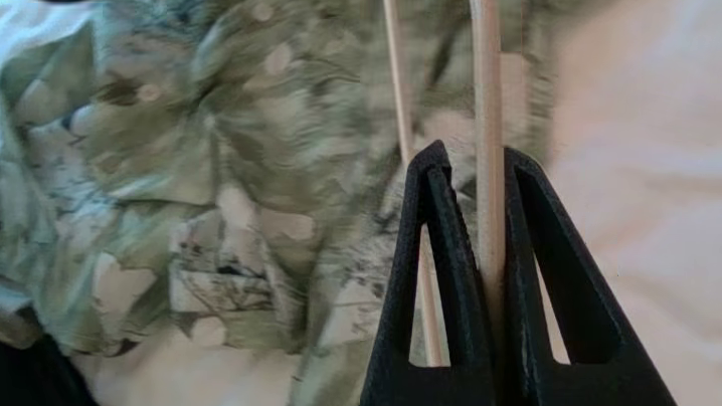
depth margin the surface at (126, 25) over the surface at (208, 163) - 0.072 m
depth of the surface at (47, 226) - 0.490 m
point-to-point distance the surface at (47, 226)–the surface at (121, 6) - 0.171 m
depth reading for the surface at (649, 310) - 0.302 m
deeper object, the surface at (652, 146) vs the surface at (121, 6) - The surface at (121, 6)
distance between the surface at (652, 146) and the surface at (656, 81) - 0.034 m
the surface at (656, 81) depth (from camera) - 0.314 m
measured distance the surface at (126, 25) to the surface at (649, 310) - 0.401 m
